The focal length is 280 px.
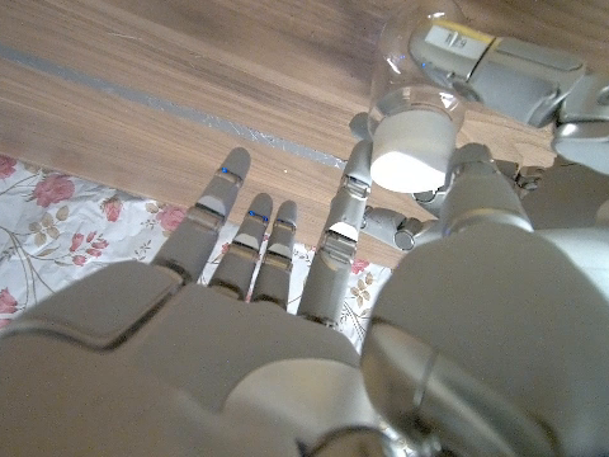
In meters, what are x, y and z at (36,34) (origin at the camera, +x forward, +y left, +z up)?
(0.252, 0.242, 0.161)

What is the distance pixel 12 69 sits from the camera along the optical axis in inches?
11.45

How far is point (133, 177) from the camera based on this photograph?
448 mm

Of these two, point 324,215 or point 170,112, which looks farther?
point 324,215

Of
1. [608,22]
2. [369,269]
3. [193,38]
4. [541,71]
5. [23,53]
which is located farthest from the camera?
[369,269]

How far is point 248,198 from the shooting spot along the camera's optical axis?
44.9cm

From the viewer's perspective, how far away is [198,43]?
236mm

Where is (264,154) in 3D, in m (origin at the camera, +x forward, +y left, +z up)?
(0.346, 0.049, 0.083)

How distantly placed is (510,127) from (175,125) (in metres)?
0.341

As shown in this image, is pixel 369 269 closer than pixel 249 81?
No

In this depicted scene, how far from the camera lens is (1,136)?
1.332ft

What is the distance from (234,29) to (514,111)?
0.201m

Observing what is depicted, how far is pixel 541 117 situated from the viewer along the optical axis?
11.1cm

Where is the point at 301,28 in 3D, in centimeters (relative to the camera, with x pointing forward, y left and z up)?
(21.5, 0.3, 13.7)

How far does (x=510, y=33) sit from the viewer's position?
0.198 meters

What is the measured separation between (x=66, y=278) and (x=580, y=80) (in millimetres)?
605

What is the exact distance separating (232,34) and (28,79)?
0.251 m

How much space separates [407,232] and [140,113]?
12.34 inches

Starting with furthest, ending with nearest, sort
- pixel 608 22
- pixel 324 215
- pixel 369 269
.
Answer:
pixel 369 269
pixel 324 215
pixel 608 22

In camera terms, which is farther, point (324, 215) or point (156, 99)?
point (324, 215)

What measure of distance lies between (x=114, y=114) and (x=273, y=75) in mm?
208

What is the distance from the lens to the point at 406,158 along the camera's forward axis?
0.132 meters

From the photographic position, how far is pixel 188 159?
0.380 metres
